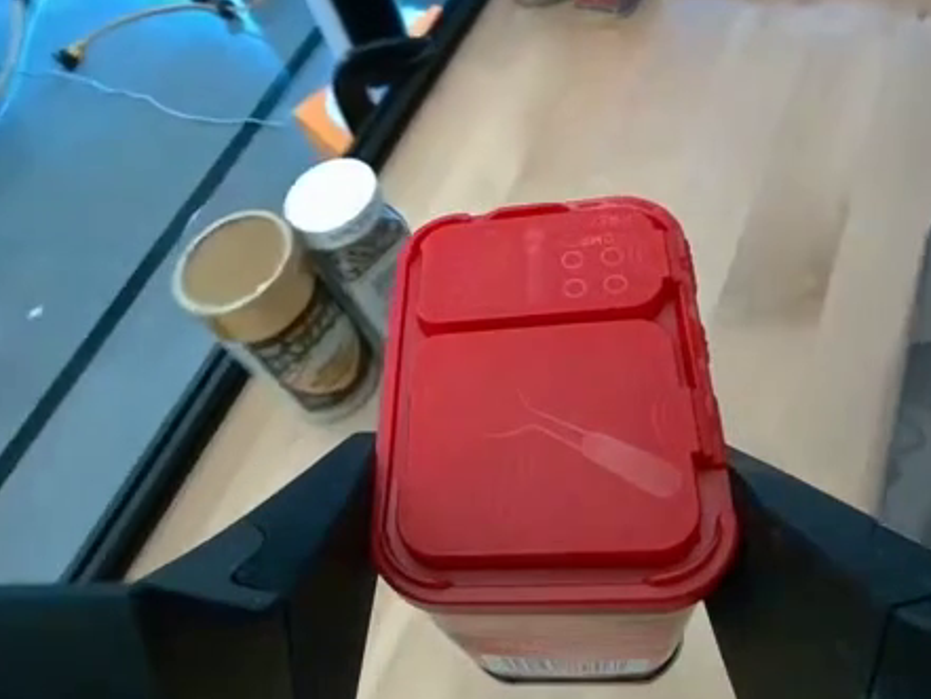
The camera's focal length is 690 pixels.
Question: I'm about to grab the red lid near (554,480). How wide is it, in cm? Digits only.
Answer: 4.7

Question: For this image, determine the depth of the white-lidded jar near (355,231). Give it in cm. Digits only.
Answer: 31.1

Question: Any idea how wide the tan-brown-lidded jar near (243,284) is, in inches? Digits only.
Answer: 2.1

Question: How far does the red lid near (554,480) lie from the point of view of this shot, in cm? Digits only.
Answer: 9.0

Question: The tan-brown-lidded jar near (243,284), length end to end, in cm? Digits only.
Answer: 11.9

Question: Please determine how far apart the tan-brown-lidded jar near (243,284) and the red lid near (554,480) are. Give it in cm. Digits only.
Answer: 24.5

